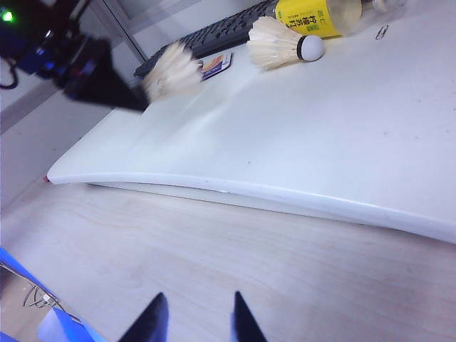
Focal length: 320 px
Is the shuttlecock seen at (274, 45) less than 26 cm from the gripper's fingertips? Write 1 for yes and 0 for no.
0
how much do we shift the wrist sideways to center the fingers on the yellow label
Give it in centimetres. Tell me briefly.
For the yellow label: 9.1 cm right.
In the wrist image, what vertical offset does the yellow label have from the end effector's pointing axis? Give it in centimetres. Tell me briefly.
Estimate: 3.4 cm up.
How far forward is the yellow label, measured from the fingertips along where the gripper points? Give it in centimetres. Tell me briefly.
Close to 36.0 cm.
